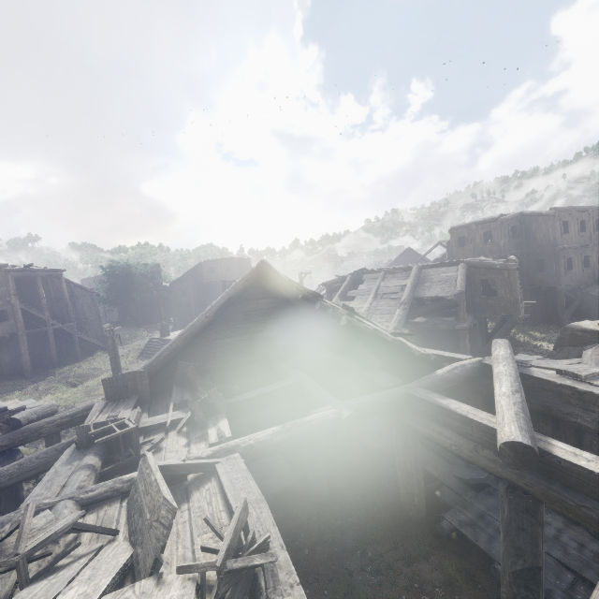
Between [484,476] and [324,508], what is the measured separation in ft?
13.4

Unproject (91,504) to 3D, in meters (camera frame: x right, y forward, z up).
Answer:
(-2.82, 4.05, -2.78)

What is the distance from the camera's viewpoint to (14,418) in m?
7.27

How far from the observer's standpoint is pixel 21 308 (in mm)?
26094

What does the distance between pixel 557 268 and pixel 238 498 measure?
27.1 meters

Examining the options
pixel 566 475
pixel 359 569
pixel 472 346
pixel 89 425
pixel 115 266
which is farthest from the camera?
pixel 115 266

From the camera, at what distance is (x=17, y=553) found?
2.67 m

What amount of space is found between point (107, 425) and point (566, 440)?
905 centimetres

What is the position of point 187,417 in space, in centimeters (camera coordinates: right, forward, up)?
(-229, 613, -242)

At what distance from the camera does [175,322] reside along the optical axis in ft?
145

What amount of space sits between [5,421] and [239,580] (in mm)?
8159

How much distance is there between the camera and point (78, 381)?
78.9 feet

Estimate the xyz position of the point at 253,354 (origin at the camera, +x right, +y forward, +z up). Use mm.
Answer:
(-1499, 9688, -1771)

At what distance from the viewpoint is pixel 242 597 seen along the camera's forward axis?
2473mm

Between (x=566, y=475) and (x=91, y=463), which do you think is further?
(x=91, y=463)

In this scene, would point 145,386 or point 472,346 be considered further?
point 472,346

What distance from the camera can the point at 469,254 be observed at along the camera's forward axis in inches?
1005

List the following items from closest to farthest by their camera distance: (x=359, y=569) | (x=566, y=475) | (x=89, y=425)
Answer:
(x=566, y=475) < (x=89, y=425) < (x=359, y=569)

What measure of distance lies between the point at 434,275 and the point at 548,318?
1541 cm

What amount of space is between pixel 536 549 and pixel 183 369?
779cm

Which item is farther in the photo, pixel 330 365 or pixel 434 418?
pixel 330 365

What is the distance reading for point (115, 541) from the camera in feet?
11.2

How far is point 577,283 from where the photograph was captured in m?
22.5
